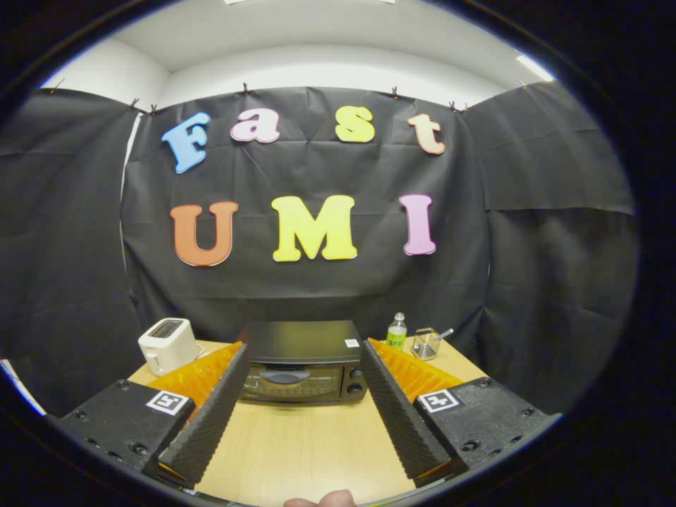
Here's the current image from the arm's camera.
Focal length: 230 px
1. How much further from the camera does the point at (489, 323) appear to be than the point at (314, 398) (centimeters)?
48.5 centimeters
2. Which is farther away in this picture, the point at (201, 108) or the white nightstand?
white nightstand not found
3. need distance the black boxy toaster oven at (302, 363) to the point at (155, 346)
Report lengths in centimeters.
41.2 centimeters
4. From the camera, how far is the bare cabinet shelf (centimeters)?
not in this picture
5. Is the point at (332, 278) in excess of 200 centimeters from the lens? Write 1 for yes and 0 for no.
0
